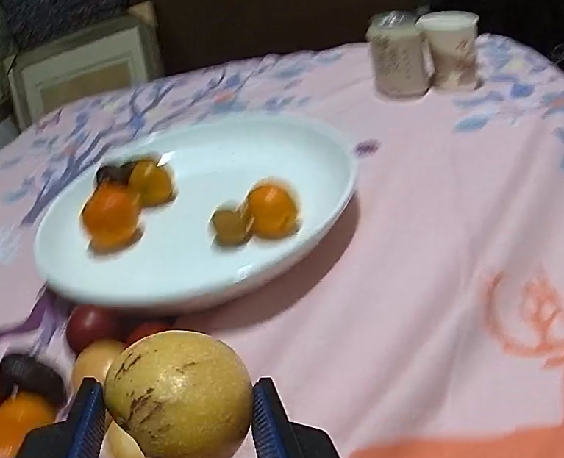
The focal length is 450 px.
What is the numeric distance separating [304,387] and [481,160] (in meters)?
0.256

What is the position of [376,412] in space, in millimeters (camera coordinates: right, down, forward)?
(45, 80, 188)

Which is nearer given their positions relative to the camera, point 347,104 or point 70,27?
point 347,104

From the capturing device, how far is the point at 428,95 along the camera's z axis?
501 mm

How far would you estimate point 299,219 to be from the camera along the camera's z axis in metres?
0.327

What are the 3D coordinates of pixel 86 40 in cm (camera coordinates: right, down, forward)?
(-64.5, -68.4, 138.6)

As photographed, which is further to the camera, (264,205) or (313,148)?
(313,148)

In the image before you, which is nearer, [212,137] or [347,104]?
[212,137]

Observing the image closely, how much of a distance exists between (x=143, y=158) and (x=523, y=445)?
1.150 feet

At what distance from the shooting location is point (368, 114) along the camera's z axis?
1.574 ft

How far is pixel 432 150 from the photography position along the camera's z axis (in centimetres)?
39.4

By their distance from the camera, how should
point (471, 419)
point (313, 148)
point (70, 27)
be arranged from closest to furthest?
point (471, 419)
point (313, 148)
point (70, 27)

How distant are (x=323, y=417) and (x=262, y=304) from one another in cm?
9.1

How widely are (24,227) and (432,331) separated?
0.403 metres

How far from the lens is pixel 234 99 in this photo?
58.0 centimetres

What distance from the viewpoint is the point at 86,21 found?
145.7 cm

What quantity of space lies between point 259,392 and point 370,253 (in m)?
0.192

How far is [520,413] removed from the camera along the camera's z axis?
184mm

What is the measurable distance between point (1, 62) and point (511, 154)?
1.808 metres

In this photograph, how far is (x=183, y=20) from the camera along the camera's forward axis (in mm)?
1345

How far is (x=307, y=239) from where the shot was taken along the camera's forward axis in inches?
10.25

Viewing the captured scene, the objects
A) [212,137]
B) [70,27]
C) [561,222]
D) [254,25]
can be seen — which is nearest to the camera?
[561,222]

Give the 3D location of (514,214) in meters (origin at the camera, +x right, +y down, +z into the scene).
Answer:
(0.160, -0.014, 0.281)
